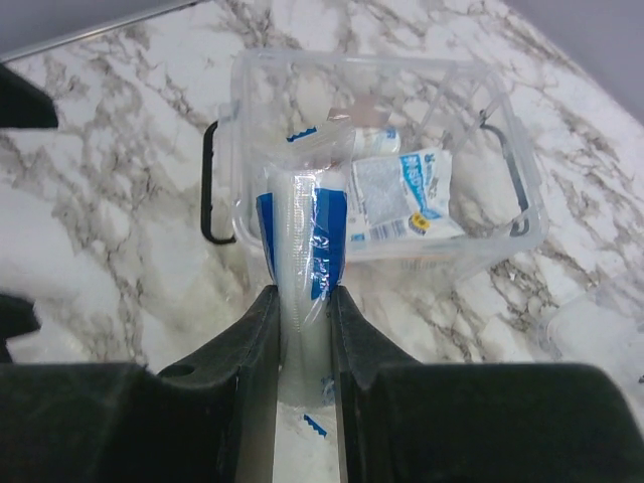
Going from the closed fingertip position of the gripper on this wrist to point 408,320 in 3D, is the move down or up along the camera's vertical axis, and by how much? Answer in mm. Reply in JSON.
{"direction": "down", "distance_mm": 50}

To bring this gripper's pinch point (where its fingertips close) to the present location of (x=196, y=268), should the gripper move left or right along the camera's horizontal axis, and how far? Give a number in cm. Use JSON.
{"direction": "left", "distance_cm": 10.6}

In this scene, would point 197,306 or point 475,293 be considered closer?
point 197,306

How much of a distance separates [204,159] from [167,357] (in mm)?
160

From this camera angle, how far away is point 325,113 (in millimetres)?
433

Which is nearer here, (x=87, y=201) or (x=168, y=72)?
(x=87, y=201)

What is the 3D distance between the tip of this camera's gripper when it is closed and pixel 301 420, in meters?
0.203

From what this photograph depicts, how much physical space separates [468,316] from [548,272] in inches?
4.23

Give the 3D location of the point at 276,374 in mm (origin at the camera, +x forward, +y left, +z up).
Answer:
(125, 15, -42)

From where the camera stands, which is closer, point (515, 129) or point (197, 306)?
point (515, 129)

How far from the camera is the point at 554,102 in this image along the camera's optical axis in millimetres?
498

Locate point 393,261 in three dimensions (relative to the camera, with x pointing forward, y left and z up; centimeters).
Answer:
(37.9, -6.6, -1.7)

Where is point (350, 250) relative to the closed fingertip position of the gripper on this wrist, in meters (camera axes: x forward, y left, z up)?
(0.166, -0.027, 0.014)

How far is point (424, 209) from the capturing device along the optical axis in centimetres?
32.2

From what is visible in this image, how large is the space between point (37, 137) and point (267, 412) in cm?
39.3

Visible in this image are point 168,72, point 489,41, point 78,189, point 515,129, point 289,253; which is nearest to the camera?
point 289,253

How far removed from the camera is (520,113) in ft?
1.581

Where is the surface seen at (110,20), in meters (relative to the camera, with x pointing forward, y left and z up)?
(0.468, 0.257, 0.267)

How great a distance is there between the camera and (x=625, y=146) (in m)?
0.488

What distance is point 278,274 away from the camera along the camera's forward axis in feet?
0.447

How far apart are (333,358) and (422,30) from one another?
51.2 centimetres

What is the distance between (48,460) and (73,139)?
422 mm

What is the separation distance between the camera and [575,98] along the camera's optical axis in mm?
507

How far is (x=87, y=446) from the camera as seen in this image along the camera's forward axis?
0.034 metres

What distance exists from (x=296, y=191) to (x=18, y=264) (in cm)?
30.9

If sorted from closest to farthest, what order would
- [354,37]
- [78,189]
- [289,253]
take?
1. [289,253]
2. [78,189]
3. [354,37]

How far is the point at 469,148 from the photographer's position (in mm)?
446
